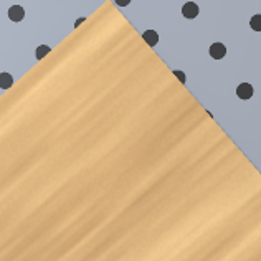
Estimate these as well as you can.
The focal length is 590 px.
The camera is separated from the point at x=132, y=83 by 14.9 centimetres.
The camera is separated from the point at x=81, y=96 by 15.0 centimetres.
The camera is separated from the point at x=177, y=258 by 15.0 centimetres.
The camera is separated from the point at x=37, y=66 by 15.1 centimetres.
Going straight from the point at x=81, y=96 to the point at x=177, y=258 covers 4.8 centimetres.
